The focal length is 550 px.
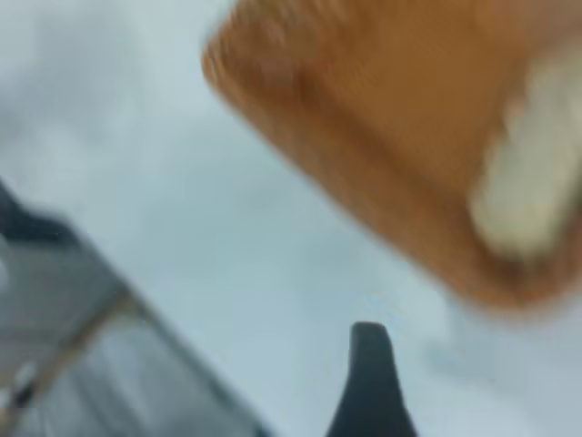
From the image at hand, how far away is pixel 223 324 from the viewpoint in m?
0.453

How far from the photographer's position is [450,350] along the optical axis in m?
0.394

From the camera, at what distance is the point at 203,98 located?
1.570 feet

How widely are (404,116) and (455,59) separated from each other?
0.052 meters

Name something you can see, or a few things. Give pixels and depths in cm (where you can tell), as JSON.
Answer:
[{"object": "basket", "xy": [364, 109], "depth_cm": 41.4}, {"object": "bread", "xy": [532, 174]}]

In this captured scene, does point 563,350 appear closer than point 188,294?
Yes

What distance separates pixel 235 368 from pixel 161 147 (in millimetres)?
199

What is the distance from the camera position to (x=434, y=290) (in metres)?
0.398

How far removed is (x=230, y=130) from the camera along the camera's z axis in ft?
1.528

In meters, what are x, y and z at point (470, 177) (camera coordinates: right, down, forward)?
(0.129, -0.032, 0.388)

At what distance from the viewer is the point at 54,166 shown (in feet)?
1.718

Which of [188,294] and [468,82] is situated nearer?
[468,82]

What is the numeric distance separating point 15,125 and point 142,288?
218 millimetres

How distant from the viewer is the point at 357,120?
0.414 m

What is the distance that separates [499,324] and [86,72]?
420 millimetres

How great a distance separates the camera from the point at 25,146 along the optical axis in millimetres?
538

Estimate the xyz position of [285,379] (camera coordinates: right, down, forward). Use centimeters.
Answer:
(-0.1, 12.2, 43.3)
